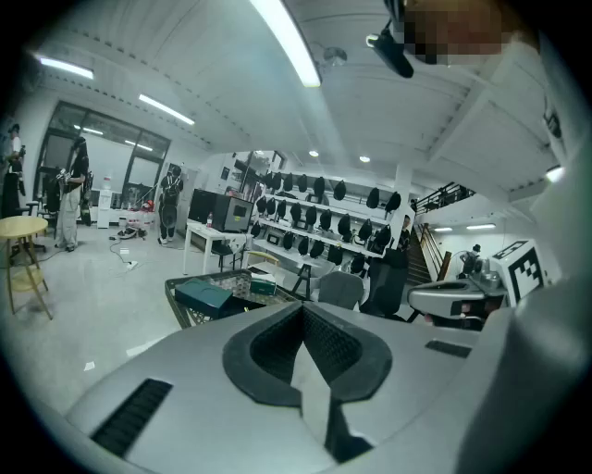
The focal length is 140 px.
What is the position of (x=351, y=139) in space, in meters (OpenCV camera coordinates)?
(0.952, -1.694, 2.080)

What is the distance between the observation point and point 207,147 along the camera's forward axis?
354.0 cm

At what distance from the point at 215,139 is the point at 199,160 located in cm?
96.4

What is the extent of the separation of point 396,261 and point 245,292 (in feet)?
4.703

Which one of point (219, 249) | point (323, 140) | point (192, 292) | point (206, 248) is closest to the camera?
point (192, 292)

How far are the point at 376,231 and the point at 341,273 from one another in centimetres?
81.8

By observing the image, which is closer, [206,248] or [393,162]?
[206,248]

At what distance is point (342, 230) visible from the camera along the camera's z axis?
1.671m

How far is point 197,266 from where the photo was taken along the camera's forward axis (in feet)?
6.730

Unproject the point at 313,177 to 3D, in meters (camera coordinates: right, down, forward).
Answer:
(0.213, -0.812, 1.853)

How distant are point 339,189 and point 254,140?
8.926ft

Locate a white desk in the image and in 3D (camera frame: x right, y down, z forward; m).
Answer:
[210,238], at (-0.993, 0.033, 1.435)

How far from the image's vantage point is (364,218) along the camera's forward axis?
5.220 ft

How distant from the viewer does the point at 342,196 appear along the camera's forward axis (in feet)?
5.522

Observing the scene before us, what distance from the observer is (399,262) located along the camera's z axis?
4.139ft

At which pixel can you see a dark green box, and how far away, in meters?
(204, 297), 0.526 meters

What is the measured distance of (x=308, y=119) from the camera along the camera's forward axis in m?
1.926

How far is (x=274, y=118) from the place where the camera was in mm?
2075

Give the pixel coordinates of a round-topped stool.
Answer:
(23, 229)

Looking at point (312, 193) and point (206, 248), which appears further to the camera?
point (312, 193)
